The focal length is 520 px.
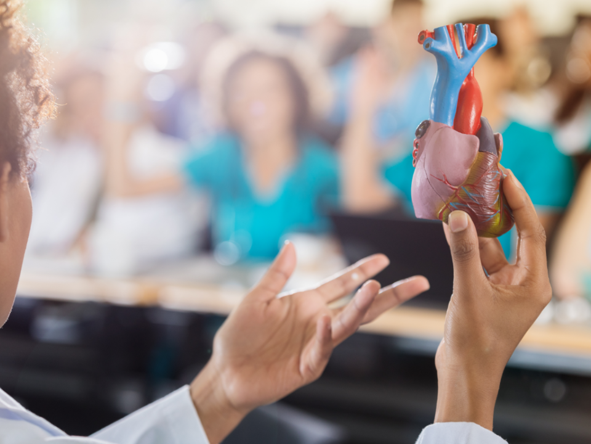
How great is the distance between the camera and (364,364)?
1910 millimetres

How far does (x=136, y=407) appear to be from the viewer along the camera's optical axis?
2.12m

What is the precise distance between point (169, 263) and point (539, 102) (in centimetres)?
195

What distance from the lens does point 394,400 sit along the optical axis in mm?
1858

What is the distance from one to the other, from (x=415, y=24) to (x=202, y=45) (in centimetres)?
110

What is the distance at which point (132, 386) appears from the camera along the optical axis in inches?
83.2

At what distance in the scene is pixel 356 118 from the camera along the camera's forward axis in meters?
2.19

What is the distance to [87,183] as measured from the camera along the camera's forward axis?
2.57 metres

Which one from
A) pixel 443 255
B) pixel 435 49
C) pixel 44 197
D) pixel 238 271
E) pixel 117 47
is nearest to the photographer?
pixel 435 49

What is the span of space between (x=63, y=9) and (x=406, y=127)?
2728mm

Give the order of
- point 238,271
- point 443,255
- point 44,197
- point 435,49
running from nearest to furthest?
point 435,49 < point 443,255 < point 238,271 < point 44,197

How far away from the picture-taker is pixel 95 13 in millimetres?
3767

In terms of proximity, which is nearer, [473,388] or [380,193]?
[473,388]

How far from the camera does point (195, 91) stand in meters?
2.73

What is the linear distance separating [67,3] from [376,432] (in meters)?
3.57

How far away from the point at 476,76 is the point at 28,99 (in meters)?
0.45

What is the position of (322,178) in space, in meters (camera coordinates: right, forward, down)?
(0.12, 2.32, -0.19)

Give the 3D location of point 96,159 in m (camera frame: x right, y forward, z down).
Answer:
(-0.98, 2.56, -0.31)

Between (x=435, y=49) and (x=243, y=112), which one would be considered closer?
(x=435, y=49)

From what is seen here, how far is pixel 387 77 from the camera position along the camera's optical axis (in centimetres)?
260

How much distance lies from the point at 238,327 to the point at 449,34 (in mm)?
466

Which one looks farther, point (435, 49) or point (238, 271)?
point (238, 271)

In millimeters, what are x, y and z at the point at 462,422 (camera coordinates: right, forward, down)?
(156, 483, 187)
